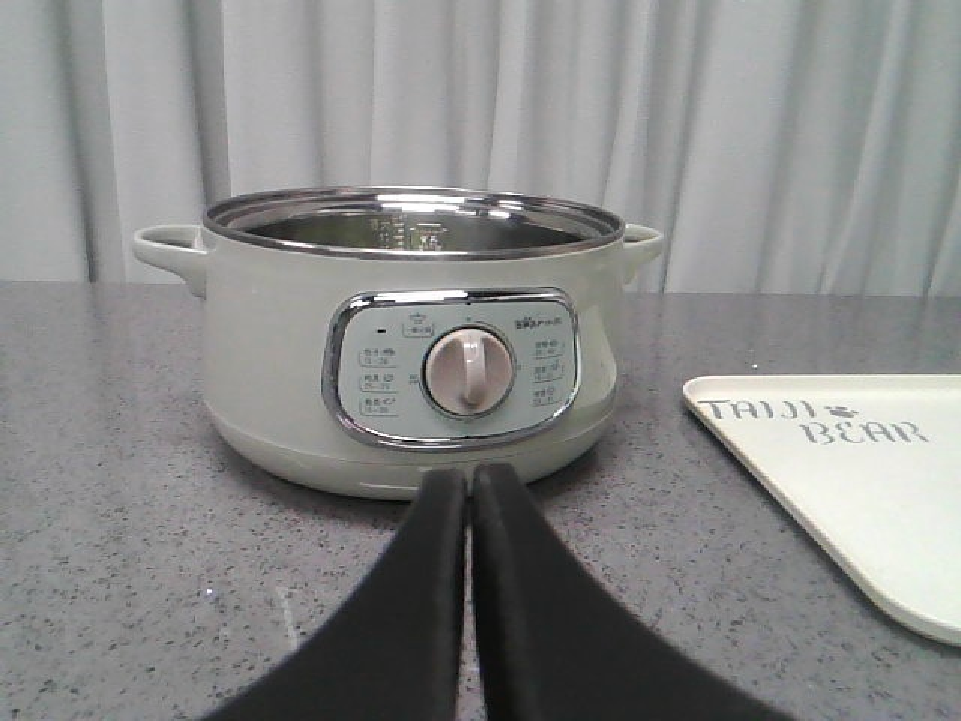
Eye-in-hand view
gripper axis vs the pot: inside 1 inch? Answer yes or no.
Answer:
no
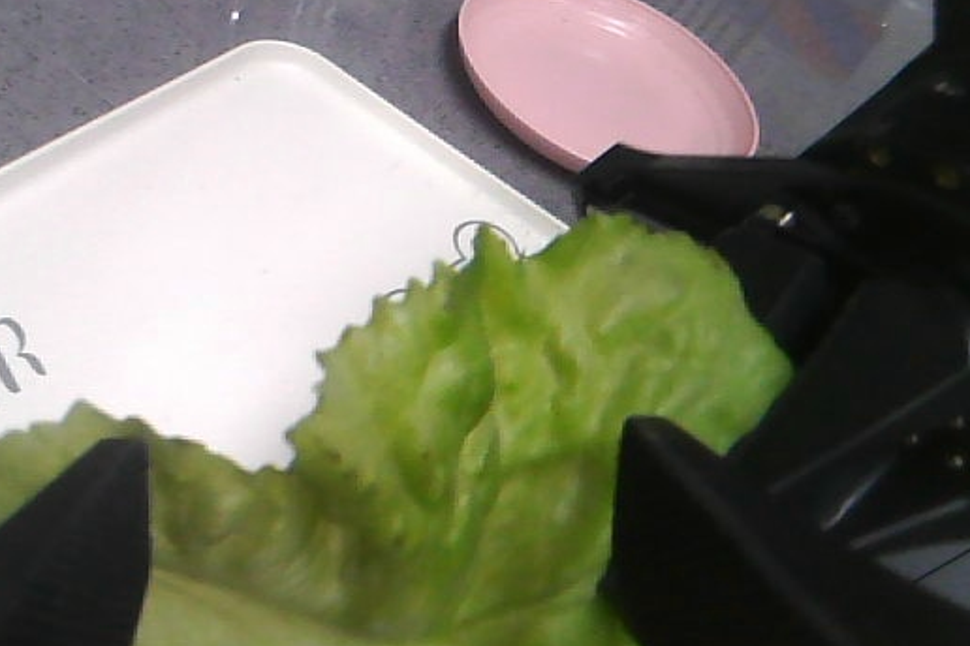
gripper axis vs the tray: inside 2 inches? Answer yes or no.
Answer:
no
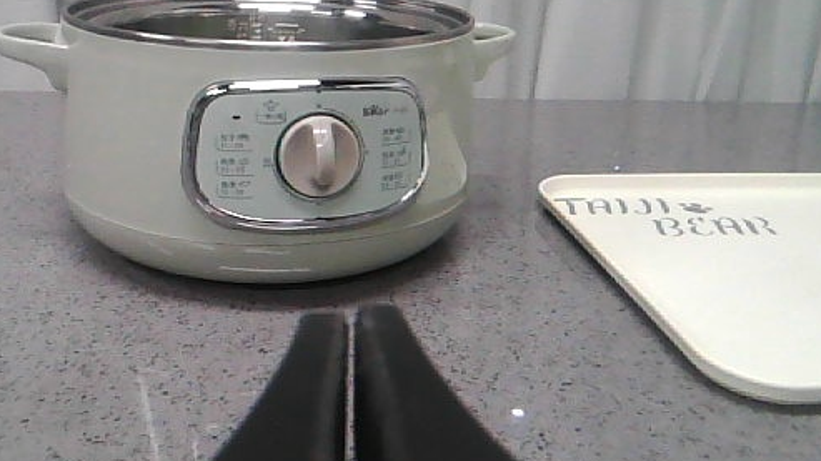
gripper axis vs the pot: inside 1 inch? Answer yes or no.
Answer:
no
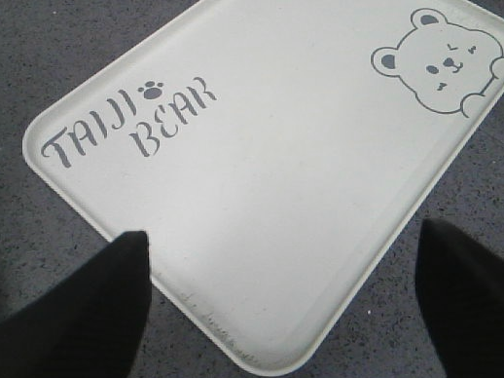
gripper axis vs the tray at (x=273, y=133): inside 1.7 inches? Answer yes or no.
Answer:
no
